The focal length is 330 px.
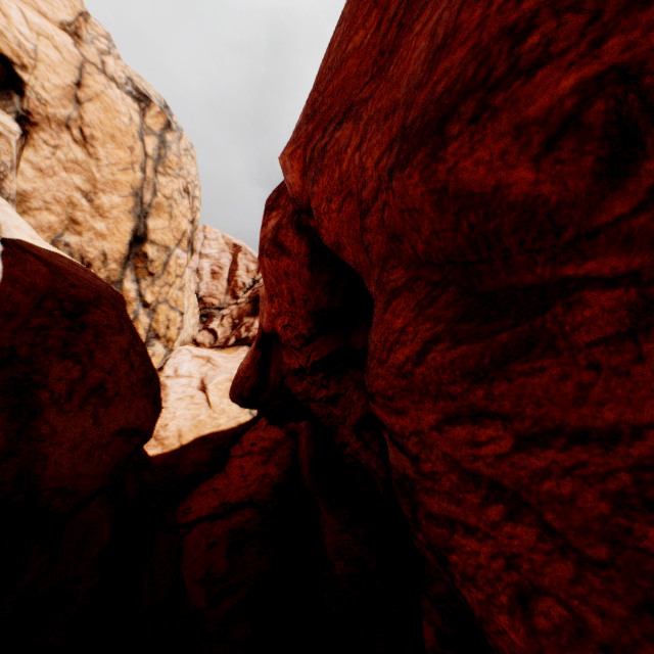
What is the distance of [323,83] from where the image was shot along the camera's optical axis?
14.5ft

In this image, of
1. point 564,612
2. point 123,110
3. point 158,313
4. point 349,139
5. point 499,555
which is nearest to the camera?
point 564,612

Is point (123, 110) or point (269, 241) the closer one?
point (269, 241)

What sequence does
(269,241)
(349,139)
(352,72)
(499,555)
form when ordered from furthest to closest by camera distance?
(269,241)
(352,72)
(349,139)
(499,555)

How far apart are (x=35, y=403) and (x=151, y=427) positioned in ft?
5.12

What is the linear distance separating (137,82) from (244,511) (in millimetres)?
24086

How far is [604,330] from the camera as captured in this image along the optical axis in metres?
1.79

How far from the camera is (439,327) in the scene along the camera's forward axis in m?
2.61

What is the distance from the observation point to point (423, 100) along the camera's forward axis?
7.42ft

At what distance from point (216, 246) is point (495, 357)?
44171 mm

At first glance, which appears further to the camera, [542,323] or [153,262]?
[153,262]

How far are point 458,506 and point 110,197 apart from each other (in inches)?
791

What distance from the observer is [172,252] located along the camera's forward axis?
69.3 feet

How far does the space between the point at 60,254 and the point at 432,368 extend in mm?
5139

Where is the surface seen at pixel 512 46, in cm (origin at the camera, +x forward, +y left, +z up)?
(174, -99, 150)

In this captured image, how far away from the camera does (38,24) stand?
12.9m

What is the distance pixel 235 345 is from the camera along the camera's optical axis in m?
24.7

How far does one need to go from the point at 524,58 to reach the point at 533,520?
106 inches

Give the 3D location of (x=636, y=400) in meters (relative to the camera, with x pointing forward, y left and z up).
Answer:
(1.72, -1.63, -0.38)

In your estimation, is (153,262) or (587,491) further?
(153,262)

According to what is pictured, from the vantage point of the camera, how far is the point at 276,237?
19.9 feet

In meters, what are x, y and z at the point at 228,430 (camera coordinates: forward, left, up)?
(19.75, 5.96, -6.26)

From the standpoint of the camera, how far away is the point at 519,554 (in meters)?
2.19
